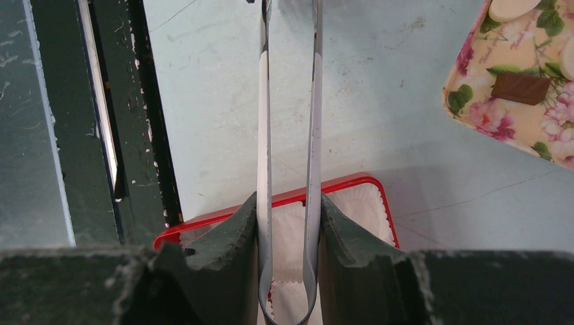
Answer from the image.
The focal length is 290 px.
Test: the chocolate @ (519, 87) width greater than 2 in?
(1) No
(2) Yes
-> (1)
Guess how far the chocolate @ (519, 87) is from the lens.
(1) 2.5 in
(2) 9.3 in
(3) 4.8 in
-> (2)
Depth reading at the floral tray @ (517, 45)?
(1) 9.7 in
(2) 6.3 in
-> (1)
